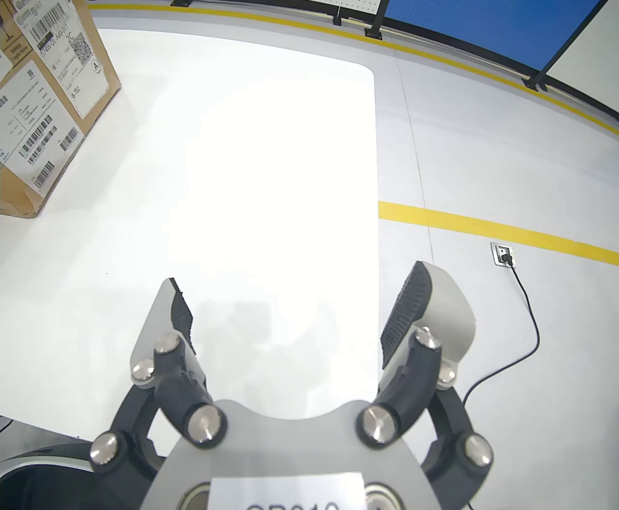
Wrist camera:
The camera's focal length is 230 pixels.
Operator: What's the z-distance of the spot at <491, 135> from the camera, in m?
Robot: 1.36 m
Operator: What's the length of the vector from the spot at <123, 429> to the spot at <196, 20>, in m?
Robot: 2.39 m
Operator: does the spot at <123, 429> sit further than 0.04 m away from the lens
(Y/N)
Robot: Y
Operator: Distance of the spot at <261, 179> from the lens, in m?
Robot: 0.29 m
Operator: Would you say the spot at <551, 255> lies more than 2 m from where the camera is? (Y/N)
Robot: N
Operator: What depth would a depth sensor at the camera report for the spot at <535, 95>, in m?
Robot: 1.64 m
Operator: Please give distance of the spot at <491, 135> from the spot at <261, 179>. Report lengths in m.
Robot: 1.79 m
